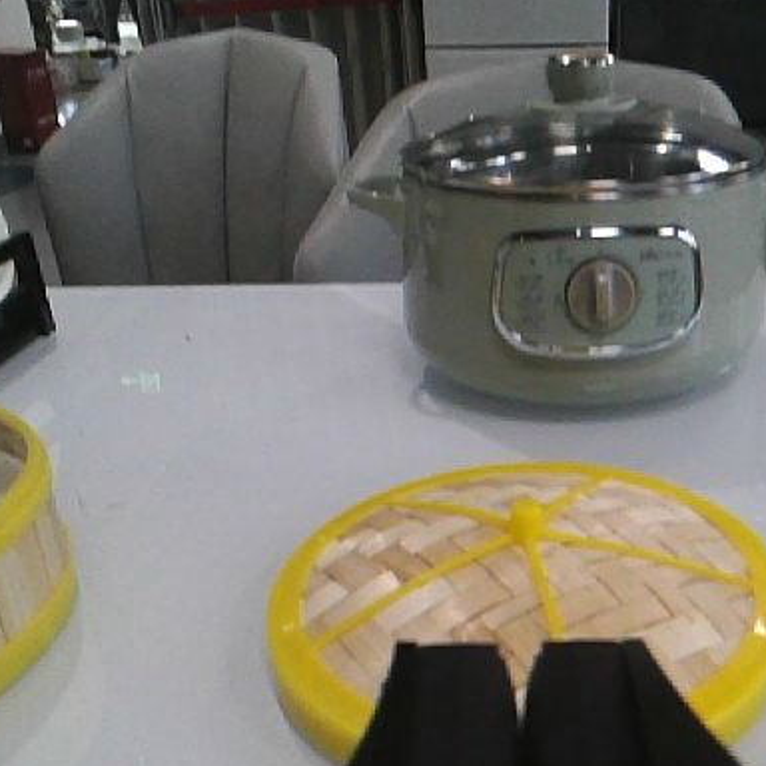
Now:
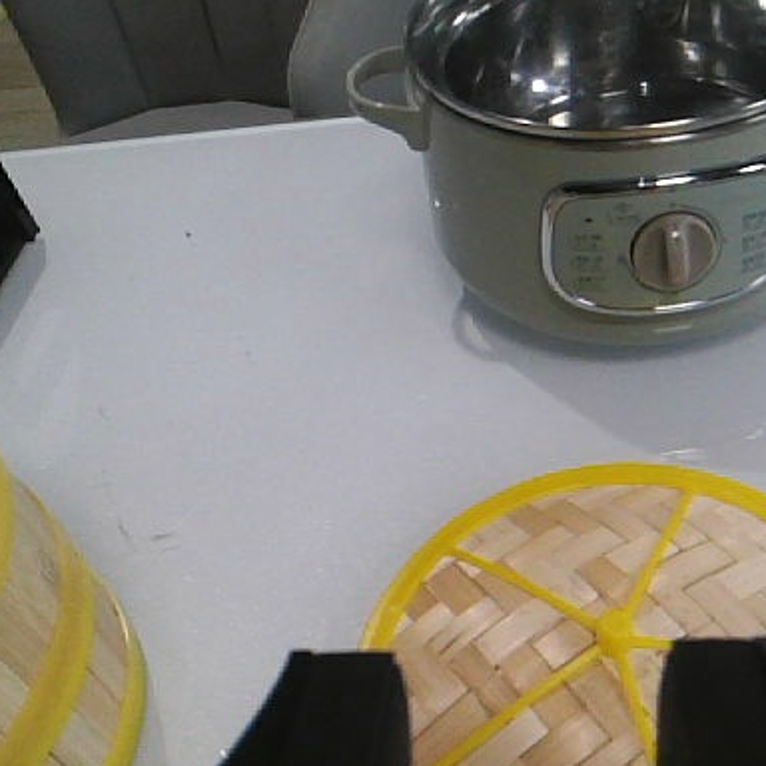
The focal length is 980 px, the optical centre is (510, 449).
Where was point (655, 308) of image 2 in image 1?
[584, 349]
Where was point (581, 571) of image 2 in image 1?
[501, 502]
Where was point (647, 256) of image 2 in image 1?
[579, 294]
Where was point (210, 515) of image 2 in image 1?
[165, 495]
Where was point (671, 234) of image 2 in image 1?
[598, 277]
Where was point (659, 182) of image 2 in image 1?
[591, 233]
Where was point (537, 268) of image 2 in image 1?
[488, 313]
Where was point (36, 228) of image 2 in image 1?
[53, 325]
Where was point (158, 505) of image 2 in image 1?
[118, 487]
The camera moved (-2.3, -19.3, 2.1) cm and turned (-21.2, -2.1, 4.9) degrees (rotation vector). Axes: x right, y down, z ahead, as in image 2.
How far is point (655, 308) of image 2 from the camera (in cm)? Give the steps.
In image 1: (584, 349)
Lens distortion: small
Without the rotation = (584, 349) rotated by (21.2, 2.1, -4.9) degrees = (605, -60)
Parallax in y = -60 - 308 = -368 px
Pixels from centre = -60 - 449 = -509 px
Depth = (focal length · move down - pixels from centre · move ahead) / parallax = (980 · (-19.3) - (-509) · 2.1) / (-368) = (-18914 - (-1068.9)) / (-368) = -17845.1 / (-368) = 48.5 cm
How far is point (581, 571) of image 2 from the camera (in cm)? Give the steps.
In image 1: (501, 502)
Lens distortion: small
Without the rotation = (501, 502) rotated by (21.2, 2.1, -4.9) degrees = (526, 128)
Parallax in y = 128 - 571 = -443 px
Pixels from centre = 128 - 449 = -321 px
Depth = (focal length · move down - pixels from centre · move ahead) / parallax = (980 · (-19.3) - (-321) · 2.1) / (-443) = (-18914 - (-674.1)) / (-443) = -18239.9 / (-443) = 41.2 cm
